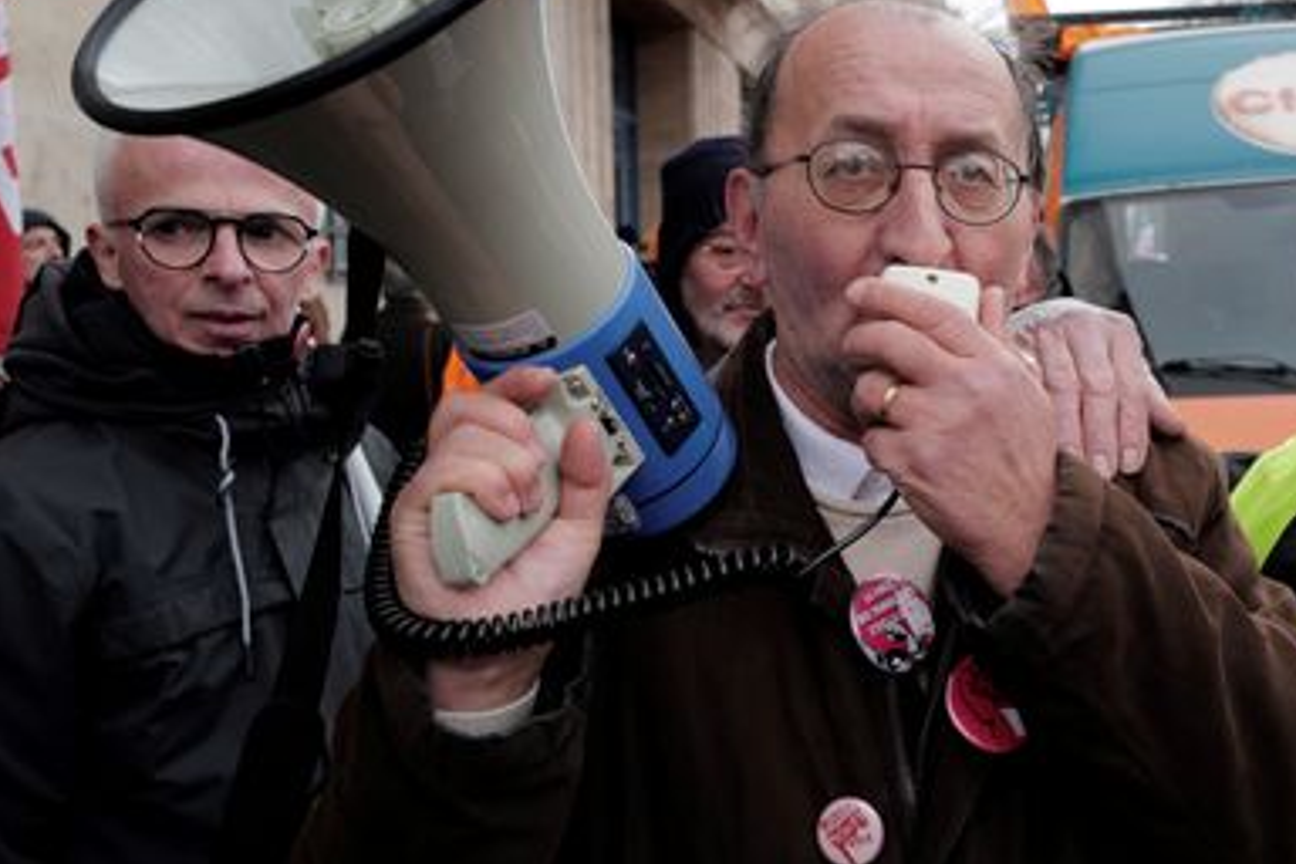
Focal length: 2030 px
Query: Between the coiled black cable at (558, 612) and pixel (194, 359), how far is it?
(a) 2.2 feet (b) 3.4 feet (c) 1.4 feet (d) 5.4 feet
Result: a
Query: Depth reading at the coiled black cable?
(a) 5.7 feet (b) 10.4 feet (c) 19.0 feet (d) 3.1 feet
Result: d
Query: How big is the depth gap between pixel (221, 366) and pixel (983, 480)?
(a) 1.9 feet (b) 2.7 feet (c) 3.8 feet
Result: a
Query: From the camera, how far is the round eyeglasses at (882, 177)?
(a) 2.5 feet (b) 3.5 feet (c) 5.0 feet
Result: b
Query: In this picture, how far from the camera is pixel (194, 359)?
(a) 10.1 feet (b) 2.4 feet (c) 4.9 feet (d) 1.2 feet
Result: c
